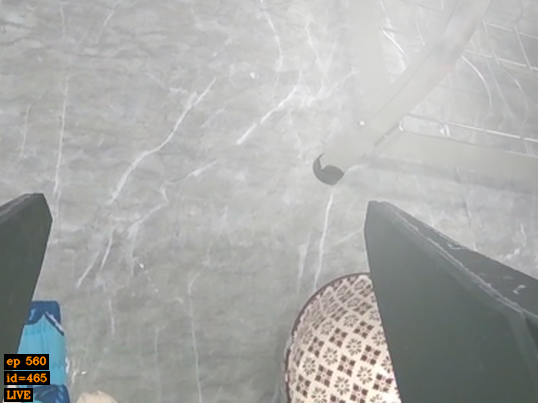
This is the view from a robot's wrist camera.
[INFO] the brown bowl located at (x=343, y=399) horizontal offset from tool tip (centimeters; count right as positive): 7.4
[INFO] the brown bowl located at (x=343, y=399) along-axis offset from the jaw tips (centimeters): 1.1
